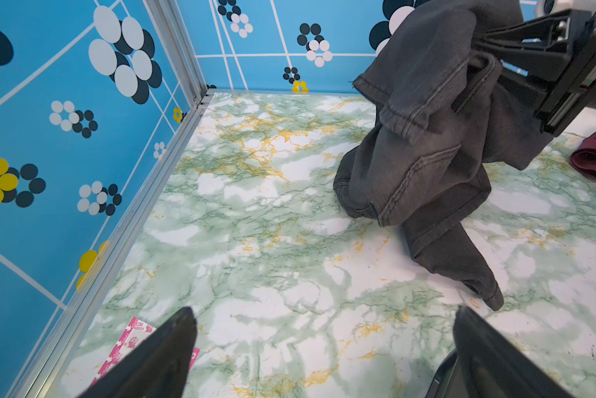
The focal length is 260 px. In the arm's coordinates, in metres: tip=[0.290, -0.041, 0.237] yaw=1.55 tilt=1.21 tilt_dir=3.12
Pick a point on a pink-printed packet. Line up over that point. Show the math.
Pink-printed packet: pixel (138, 330)
Spot straight below the gripper: (318, 392)
Gap right in the picture ≈ -0.199 m
Gap up in the picture ≈ 0.052 m
Picture right, in the arm's axes = (cos(yaw), sin(yaw)) = (cos(1.55), sin(1.55)) = (0.021, 1.000)
Picture up, in the arm's axes = (-sin(yaw), cos(yaw)) = (-1.000, 0.021)
Move = gap right * picture right + gap up * picture up = -0.199 * (0.021, 1.000) + 0.052 * (-1.000, 0.021) = (-0.056, -0.198) m
New position = tip + move = (0.290, -0.041) + (-0.056, -0.198) = (0.234, -0.239) m
Distance to move = sqrt((-0.056)^2 + (-0.198)^2) = 0.206 m
Lined up before moving (within 0.02 m)? 0.206 >= 0.02, so no
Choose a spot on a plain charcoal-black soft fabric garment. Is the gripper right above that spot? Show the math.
Plain charcoal-black soft fabric garment: pixel (452, 122)
Spot straight below the gripper: (318, 392)
Gap right in the picture ≈ 0.113 m
Gap up in the picture ≈ 0.151 m
Picture right, in the arm's axes = (cos(yaw), sin(yaw)) = (cos(1.55), sin(1.55)) = (0.021, 1.000)
Picture up, in the arm's axes = (-sin(yaw), cos(yaw)) = (-1.000, 0.021)
Move = gap right * picture right + gap up * picture up = 0.113 * (0.021, 1.000) + 0.151 * (-1.000, 0.021) = (-0.149, 0.116) m
New position = tip + move = (0.290, -0.041) + (-0.149, 0.116) = (0.141, 0.075) m
Distance to move = sqrt((-0.149)^2 + 0.116^2) = 0.189 m
Lined up (within 0.02 m)? 0.189 >= 0.02, so no
